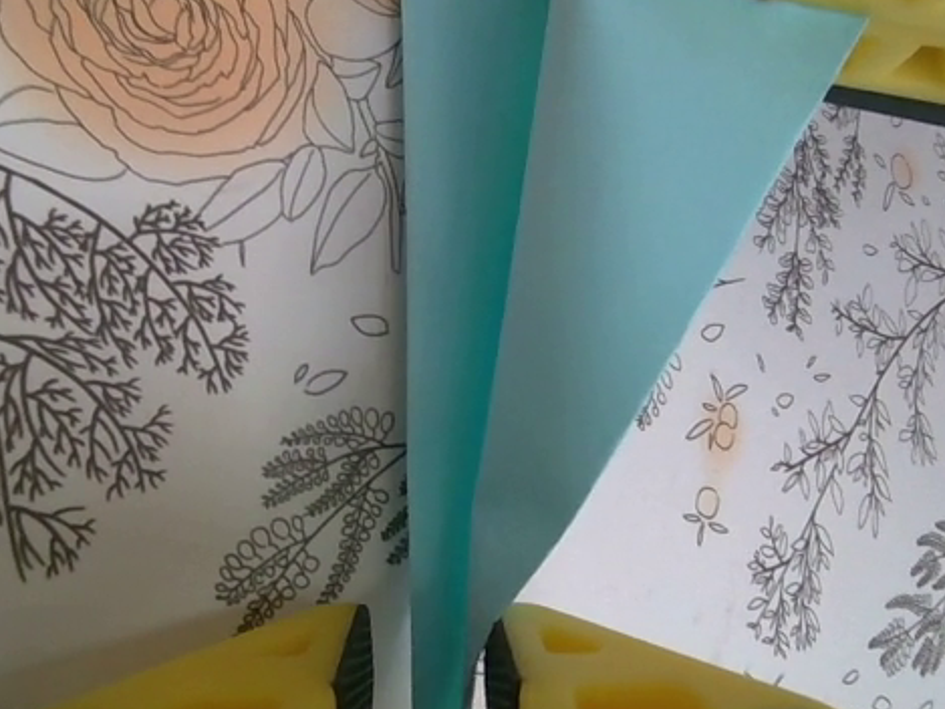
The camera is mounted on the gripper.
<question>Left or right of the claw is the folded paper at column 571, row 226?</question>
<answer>right</answer>
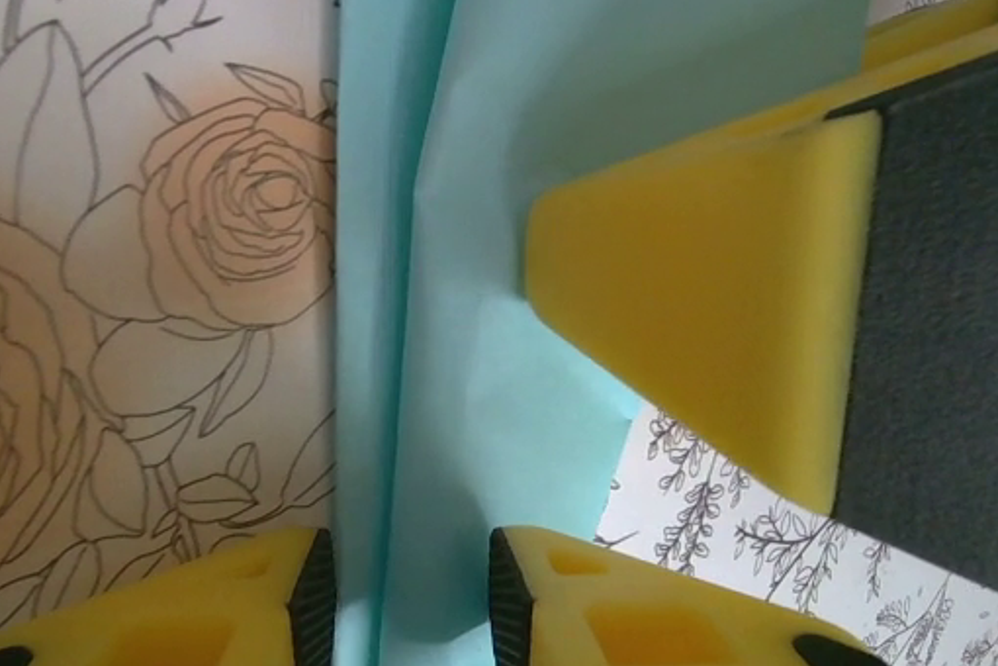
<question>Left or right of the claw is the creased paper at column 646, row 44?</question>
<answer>right</answer>
